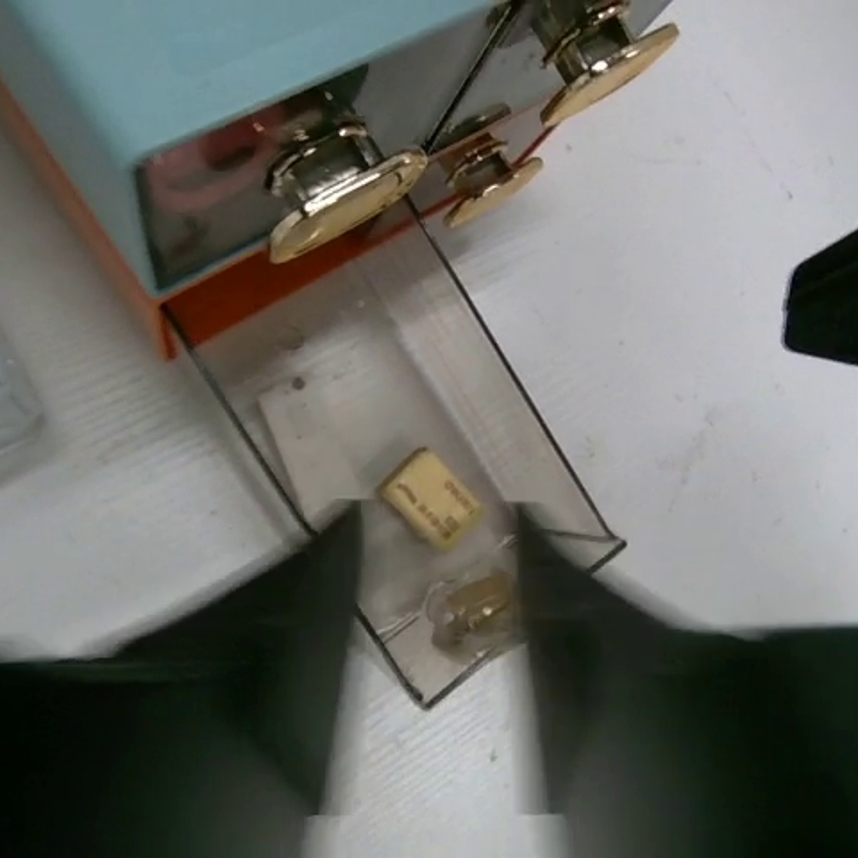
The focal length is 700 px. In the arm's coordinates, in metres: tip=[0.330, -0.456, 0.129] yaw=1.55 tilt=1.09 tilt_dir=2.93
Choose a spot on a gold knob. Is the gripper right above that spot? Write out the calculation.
Gold knob: at (336, 179)
Where the gripper would land: (339, 534)
Gap right in the picture ~ -0.023 m
Gap up in the picture ~ 0.067 m
Picture right, in the arm's axes = (cos(yaw), sin(yaw)) = (cos(1.55), sin(1.55)) = (0.021, 1.000)
Picture up, in the arm's axes = (-sin(yaw), cos(yaw)) = (-1.000, 0.021)
Move = gap right * picture right + gap up * picture up = -0.023 * (0.021, 1.000) + 0.067 * (-1.000, 0.021) = (-0.067, -0.022) m
Target = tip + move = (0.330, -0.456) + (-0.067, -0.022) = (0.263, -0.478) m
Distance to move = sqrt((-0.067)**2 + (-0.022)**2) = 0.071 m
Lined up (within 0.02 m)? 0.071 >= 0.02, so no
